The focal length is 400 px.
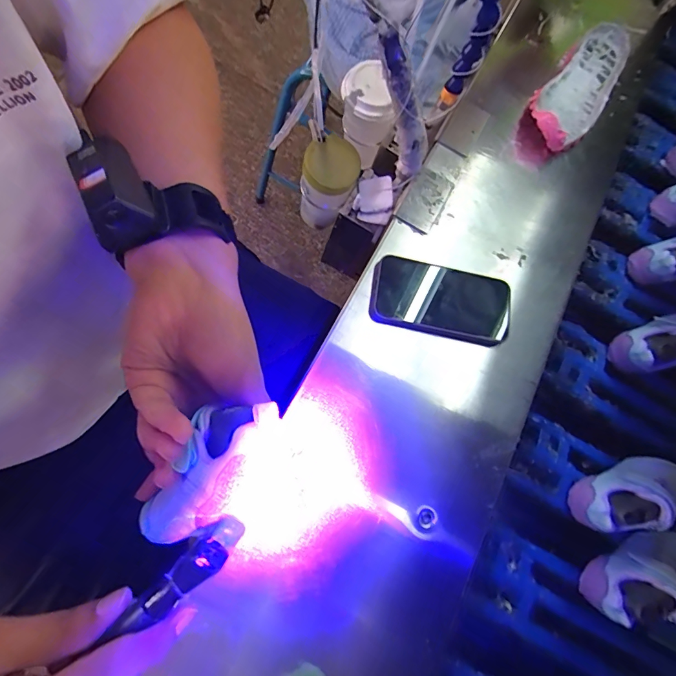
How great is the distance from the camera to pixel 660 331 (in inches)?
20.38

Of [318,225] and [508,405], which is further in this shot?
[318,225]

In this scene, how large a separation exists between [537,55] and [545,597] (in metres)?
0.790

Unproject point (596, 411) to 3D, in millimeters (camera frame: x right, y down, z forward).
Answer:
(336, 95, 518)

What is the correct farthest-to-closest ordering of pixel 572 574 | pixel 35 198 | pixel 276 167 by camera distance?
pixel 276 167
pixel 572 574
pixel 35 198

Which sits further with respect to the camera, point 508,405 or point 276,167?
point 276,167

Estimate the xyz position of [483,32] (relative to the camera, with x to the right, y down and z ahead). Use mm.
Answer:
(168, -352, 460)

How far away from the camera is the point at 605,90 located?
0.578 meters

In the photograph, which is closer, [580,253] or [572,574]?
[572,574]

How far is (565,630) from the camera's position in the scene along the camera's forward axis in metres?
0.446

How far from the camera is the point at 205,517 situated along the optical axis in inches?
8.16

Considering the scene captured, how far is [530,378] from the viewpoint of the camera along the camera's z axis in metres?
0.463

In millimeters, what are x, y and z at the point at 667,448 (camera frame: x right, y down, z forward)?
(431, 145, 521)

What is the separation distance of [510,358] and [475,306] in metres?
0.073

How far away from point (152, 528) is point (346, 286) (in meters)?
1.092

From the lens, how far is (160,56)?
306mm

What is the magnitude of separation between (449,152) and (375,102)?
5.04 inches

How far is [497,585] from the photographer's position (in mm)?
440

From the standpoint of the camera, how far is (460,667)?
41.1 cm

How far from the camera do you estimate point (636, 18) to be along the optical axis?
69.4 cm

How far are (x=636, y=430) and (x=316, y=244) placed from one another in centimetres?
100.9

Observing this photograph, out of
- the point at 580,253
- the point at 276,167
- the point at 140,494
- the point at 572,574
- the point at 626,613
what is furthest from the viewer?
the point at 276,167

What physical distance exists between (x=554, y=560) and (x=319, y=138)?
1.939ft
